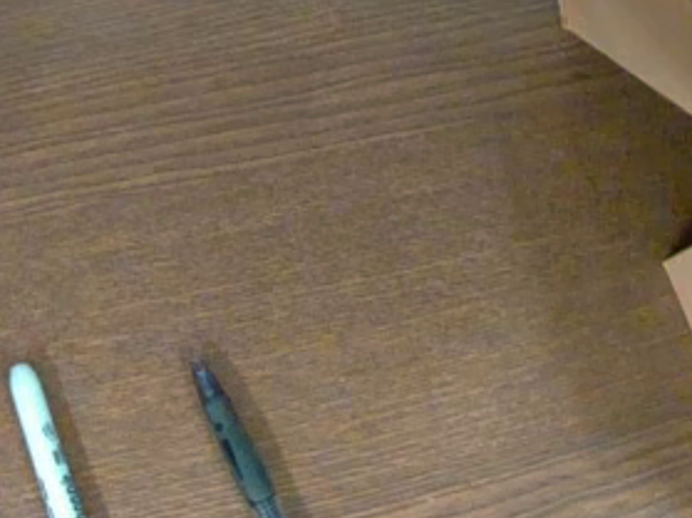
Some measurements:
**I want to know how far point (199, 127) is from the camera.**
Somewhere near 0.323 meters.

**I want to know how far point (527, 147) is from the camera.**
Somewhere near 0.317 meters.

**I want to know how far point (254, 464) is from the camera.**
Somewhere near 0.288 meters.

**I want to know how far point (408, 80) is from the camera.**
Somewhere near 0.324 meters.

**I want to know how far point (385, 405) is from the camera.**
Somewhere near 0.299 meters.

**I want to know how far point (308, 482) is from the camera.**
Somewhere near 0.294 meters.

